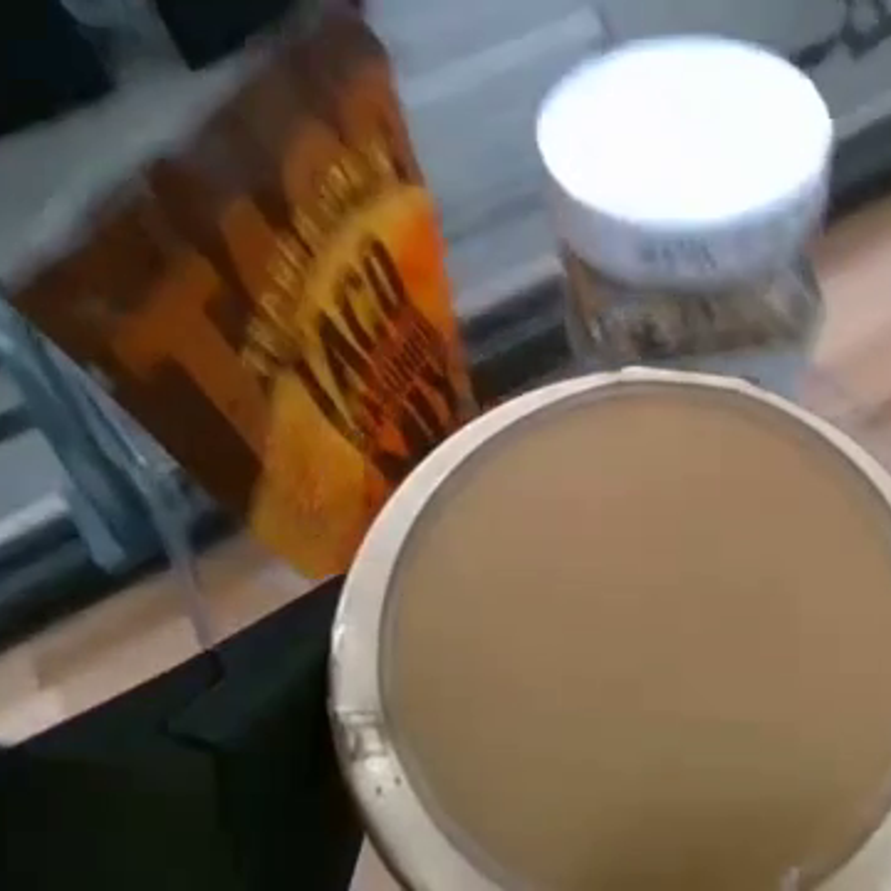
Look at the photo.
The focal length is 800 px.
Q: How should the jaws travel relative to themselves to get to the orange packet near (303, 325)? Tell me briefly.
A: Should be 5.3 cm left, 3.0 cm up and 3.3 cm forward.
Q: Please estimate the fingertips' distance from the white-lid jar near (686, 184). Tell me briefly.
A: Roughly 5.8 cm.
Q: Which way, and how far, should the hand shift sideways to be centered on the tan-lid jar near (637, 622)? Tell me briefly.
A: Roughly 0.4 cm left for the tan-lid jar near (637, 622).
